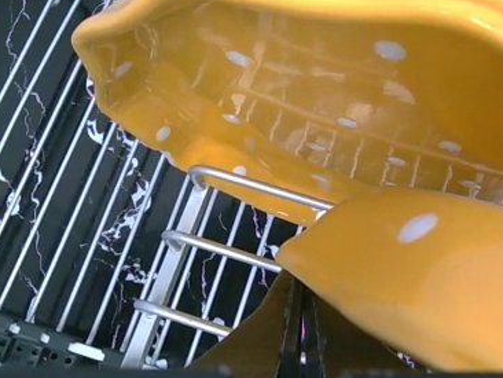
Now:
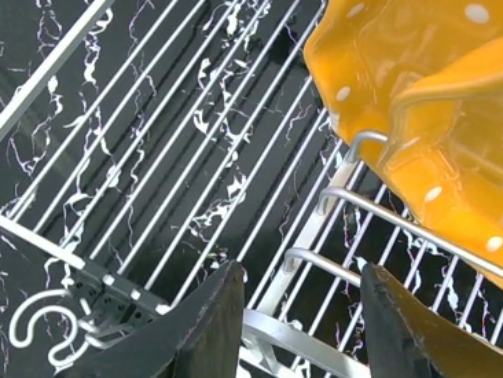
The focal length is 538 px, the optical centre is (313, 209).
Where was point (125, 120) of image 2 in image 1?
[18, 143]
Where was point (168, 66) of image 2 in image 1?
[57, 79]
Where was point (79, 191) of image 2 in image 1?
out of view
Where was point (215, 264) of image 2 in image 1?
[129, 276]
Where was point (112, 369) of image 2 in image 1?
on the gripper
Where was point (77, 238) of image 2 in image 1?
out of view
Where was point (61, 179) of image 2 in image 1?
out of view
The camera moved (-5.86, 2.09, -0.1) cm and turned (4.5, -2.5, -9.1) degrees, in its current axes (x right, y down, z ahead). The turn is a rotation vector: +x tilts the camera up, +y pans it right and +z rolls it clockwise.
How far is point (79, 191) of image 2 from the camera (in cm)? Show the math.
In image 1: out of view, so can't triangulate
Depth ~ 44.7 cm
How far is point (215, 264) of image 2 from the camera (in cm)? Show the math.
In image 1: (129, 276)
Lens distortion: small
Without the rotation = (129, 276) rotated by (-4.5, 2.5, 9.1) degrees = (141, 290)
Disparity in x = 141 - 215 = -74 px
Pixels from centre = 141 - 313 = -172 px
Depth = (focal length * move right - pixels from centre * move ahead) / disparity = (538 * (-5.86) - (-172) * (-0.1)) / (-74) = (-3152.68 - 17.2) / (-74) = -3169.88 / (-74) = 42.8 cm
